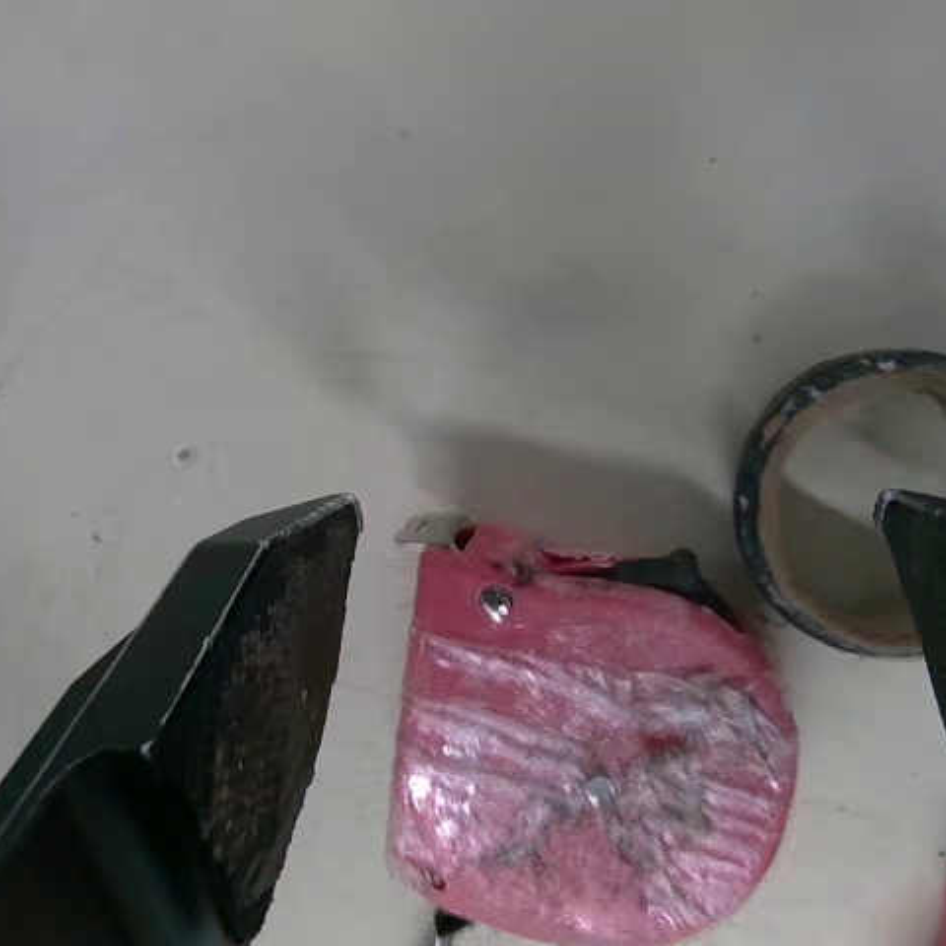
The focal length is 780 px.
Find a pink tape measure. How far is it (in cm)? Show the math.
Position in the image: (592, 720)
Edges: (400, 718), (797, 770)
Size in the image = √((797 - 400)² + (770 - 718)²) = 400 px
True size ≈ 5.3 cm
Distance from the camera = focal length × true size / size in the image = 780 × 5.3 / 400 = 10.3 cm
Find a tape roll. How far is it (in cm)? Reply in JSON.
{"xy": [775, 558], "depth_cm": 11.1}
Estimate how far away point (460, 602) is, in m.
0.104
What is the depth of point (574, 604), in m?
0.105
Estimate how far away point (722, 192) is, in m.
0.109
